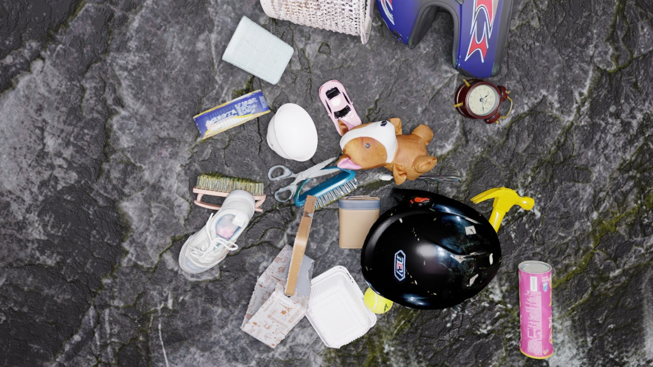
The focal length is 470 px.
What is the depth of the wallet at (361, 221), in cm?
101.7
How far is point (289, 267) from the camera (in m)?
0.873
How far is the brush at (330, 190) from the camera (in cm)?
98.0
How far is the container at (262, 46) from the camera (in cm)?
90.2
